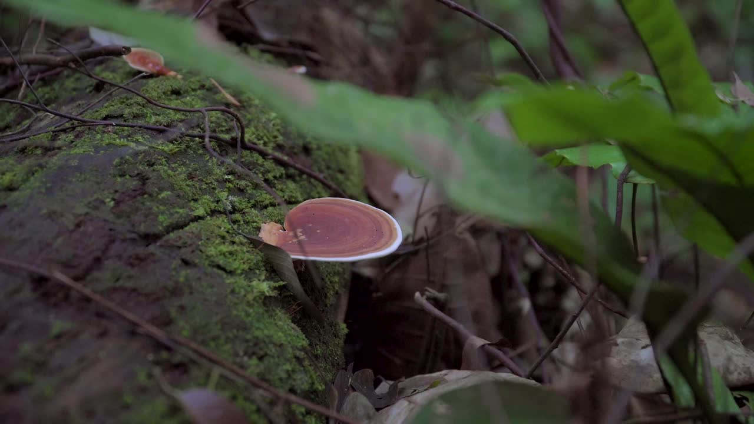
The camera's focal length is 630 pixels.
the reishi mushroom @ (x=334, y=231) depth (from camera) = 0.332 metres.
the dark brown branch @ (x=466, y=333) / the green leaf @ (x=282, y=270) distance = 0.110 metres.
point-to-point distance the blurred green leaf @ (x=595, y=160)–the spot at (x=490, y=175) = 0.146 metres.
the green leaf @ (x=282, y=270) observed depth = 0.330 metres.
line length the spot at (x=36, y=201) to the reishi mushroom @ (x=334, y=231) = 0.147 metres.
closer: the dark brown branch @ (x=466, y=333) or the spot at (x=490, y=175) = The spot at (x=490, y=175).
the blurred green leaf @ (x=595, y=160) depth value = 0.352 metres.
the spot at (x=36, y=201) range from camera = 0.308 metres.
